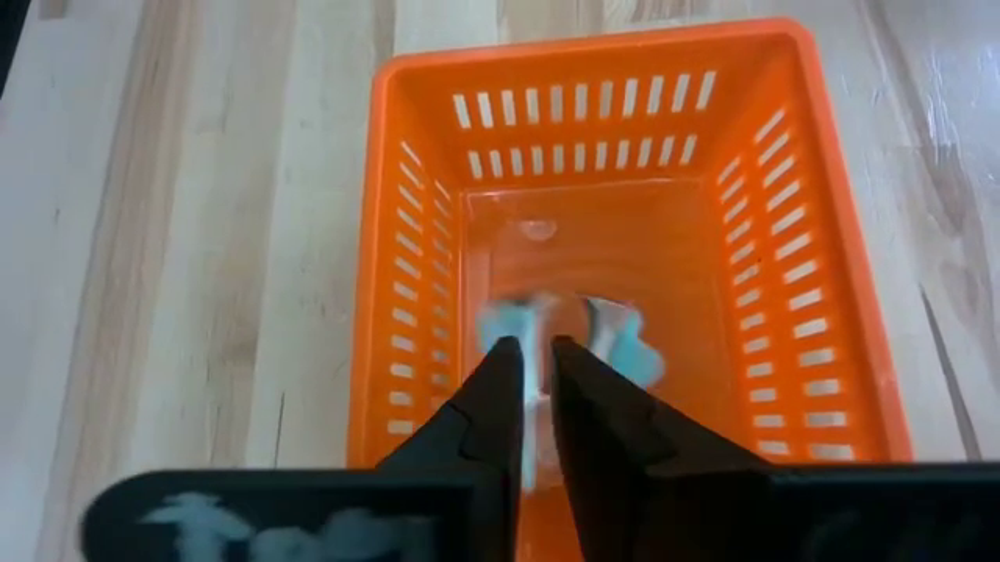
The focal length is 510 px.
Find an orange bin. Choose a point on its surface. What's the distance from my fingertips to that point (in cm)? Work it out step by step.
Where the fingertips would meet: at (548, 368), depth ≈ 10.9 cm
Orange bin: at (610, 166), depth ≈ 17.3 cm
Ahead = object depth − fingertip depth = 17.3 − 10.9 = 6.4 cm
Right of the fingertips ≈ 2.7 cm
Down from the fingertips ≈ -5.8 cm
Distance = √(ahead² + right² + down²) = √(6.4² + 2.7² + (-5.8)²) = 9.0 cm
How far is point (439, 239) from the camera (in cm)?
16.4
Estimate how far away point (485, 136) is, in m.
0.159
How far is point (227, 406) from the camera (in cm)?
17.6
